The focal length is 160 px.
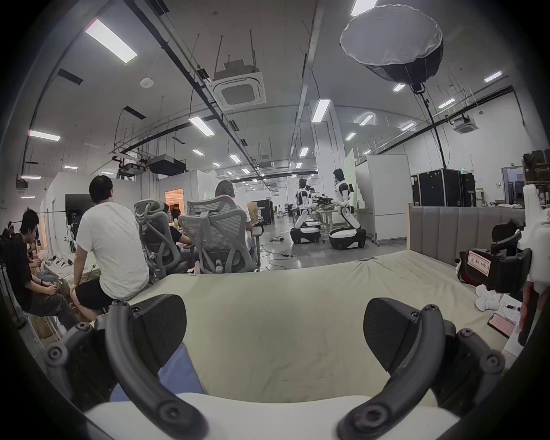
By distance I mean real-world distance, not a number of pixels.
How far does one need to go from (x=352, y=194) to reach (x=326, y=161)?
298.4 cm

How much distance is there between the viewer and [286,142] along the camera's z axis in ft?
24.250

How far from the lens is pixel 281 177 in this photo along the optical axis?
763.7 centimetres

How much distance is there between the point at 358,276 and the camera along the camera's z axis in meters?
0.816

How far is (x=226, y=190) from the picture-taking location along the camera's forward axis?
1.522m

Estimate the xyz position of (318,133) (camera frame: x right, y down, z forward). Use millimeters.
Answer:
(1660, -3305, 5520)

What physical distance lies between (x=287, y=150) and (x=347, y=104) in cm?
369.2

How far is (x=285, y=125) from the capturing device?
639.0 centimetres

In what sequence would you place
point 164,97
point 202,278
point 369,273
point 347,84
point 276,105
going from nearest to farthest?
1. point 369,273
2. point 202,278
3. point 164,97
4. point 347,84
5. point 276,105

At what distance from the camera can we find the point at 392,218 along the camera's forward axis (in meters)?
2.707

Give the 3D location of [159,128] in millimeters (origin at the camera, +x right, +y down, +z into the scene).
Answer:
(-3960, -3138, 4064)

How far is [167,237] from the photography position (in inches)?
52.14

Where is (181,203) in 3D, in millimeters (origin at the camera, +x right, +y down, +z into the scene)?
(-4061, -750, 6291)

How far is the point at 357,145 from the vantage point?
6.365 metres

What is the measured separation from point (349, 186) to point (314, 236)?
4.668 feet

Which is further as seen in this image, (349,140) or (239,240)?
(349,140)

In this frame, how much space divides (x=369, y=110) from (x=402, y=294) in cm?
790.3

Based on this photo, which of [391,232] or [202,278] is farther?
[391,232]

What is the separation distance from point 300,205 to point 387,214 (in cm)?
193.4

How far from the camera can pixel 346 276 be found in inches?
33.95

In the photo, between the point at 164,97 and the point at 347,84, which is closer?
the point at 164,97

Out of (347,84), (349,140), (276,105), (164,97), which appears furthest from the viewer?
(349,140)

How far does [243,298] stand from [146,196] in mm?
7484
